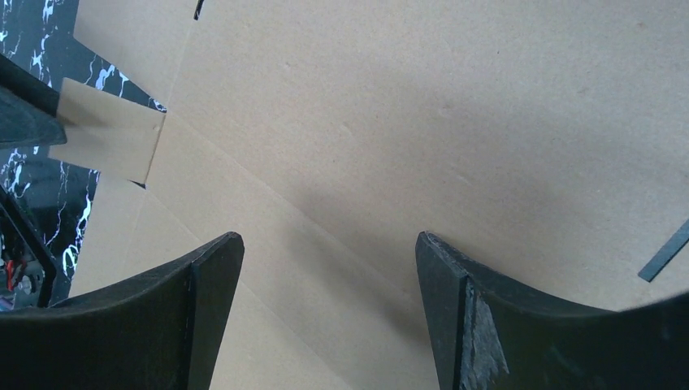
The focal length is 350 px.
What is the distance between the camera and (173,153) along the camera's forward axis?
0.232 metres

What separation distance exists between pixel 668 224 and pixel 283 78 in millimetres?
170

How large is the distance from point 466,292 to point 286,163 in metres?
0.122

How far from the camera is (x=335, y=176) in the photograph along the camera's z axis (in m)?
0.172

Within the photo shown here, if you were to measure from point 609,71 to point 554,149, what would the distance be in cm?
3.0

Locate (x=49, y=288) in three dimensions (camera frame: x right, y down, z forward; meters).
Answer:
(-0.292, 0.088, 0.344)

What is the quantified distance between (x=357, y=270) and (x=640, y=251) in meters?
0.109

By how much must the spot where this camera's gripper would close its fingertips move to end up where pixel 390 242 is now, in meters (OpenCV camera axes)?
(0.028, 0.002, 0.011)

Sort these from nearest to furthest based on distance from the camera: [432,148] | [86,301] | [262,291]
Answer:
[86,301]
[432,148]
[262,291]

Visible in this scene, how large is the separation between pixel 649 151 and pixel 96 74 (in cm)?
34.5

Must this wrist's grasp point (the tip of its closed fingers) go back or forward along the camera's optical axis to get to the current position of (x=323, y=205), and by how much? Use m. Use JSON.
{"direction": "forward", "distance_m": 0.028}

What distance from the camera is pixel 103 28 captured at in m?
0.262

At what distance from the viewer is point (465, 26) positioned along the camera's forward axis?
0.454ft

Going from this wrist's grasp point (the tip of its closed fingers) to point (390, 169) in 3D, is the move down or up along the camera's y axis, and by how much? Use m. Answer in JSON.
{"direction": "up", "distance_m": 0.031}

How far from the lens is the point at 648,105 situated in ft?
0.371

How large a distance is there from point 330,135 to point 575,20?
10.6 cm

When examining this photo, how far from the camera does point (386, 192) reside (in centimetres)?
16.0

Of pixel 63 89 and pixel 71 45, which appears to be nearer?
pixel 63 89

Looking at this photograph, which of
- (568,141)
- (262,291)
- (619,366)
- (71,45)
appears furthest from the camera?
(71,45)

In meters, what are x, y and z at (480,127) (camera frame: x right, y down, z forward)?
(0.053, -0.028, 0.138)

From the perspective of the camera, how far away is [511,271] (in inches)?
5.38

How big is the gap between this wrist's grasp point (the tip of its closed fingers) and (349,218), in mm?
25

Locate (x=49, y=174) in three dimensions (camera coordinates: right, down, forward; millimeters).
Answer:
(-277, -23, 326)

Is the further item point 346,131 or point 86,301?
point 346,131

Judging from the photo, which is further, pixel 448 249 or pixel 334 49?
pixel 334 49

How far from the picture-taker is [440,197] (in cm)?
14.8

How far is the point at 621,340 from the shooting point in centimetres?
4.5
